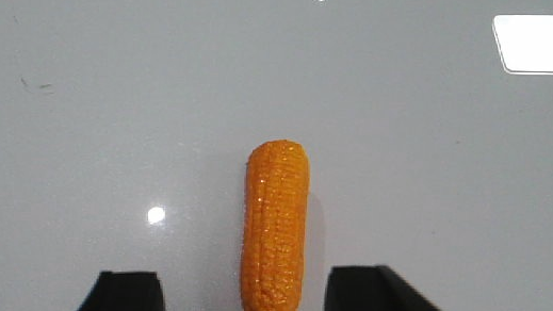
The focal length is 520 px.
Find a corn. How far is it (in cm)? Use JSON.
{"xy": [276, 182], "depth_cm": 34.3}
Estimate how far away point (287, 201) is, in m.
0.337
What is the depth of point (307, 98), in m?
0.443
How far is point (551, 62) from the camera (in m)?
0.450
